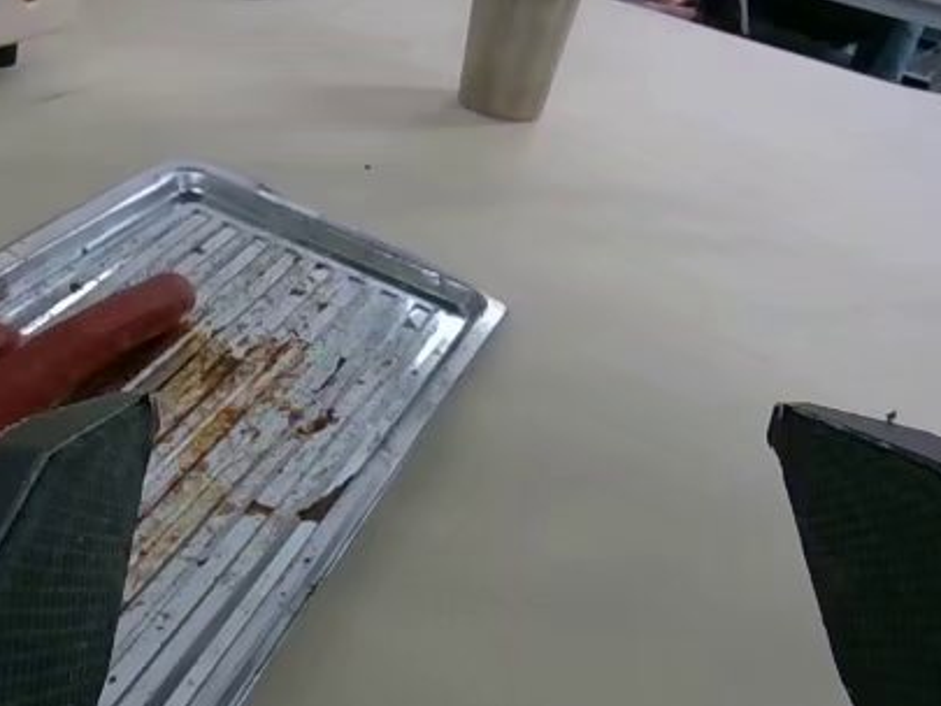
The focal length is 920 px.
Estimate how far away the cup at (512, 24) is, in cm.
48.4
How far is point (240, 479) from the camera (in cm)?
23.4
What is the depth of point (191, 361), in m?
0.271
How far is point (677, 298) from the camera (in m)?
0.356
